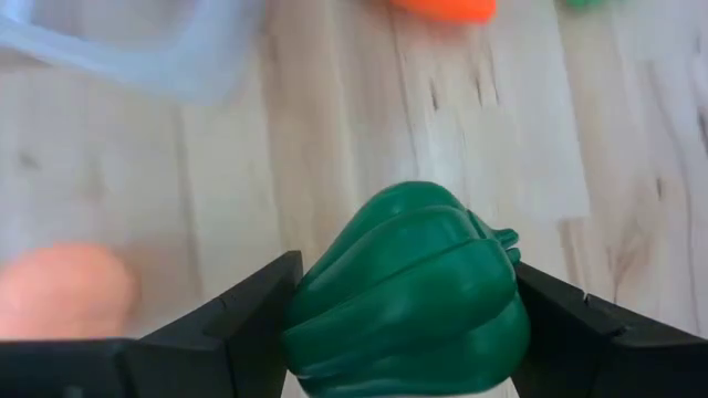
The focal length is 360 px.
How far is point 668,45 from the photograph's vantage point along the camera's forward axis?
214 mm

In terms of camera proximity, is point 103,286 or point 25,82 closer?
point 103,286

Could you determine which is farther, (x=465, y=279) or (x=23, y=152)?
(x=23, y=152)

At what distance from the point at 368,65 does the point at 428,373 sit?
16.8 cm

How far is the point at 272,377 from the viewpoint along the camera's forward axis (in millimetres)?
80

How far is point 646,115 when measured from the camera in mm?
210

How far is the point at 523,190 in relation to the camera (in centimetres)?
20.2

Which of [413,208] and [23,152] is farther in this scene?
[23,152]

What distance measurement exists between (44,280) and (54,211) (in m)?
0.06

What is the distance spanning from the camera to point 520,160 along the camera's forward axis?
0.665ft

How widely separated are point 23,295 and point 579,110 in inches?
11.10

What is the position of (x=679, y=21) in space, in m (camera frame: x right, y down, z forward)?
(0.196, -0.109, 0.215)

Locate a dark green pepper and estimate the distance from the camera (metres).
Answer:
[407,293], 0.070 metres

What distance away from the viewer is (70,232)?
0.18 m

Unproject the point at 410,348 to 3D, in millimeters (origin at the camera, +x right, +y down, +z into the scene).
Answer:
(11, 30, 72)

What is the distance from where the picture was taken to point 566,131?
0.21 m

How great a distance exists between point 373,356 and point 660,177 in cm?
22.6

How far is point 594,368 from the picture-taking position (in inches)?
2.37
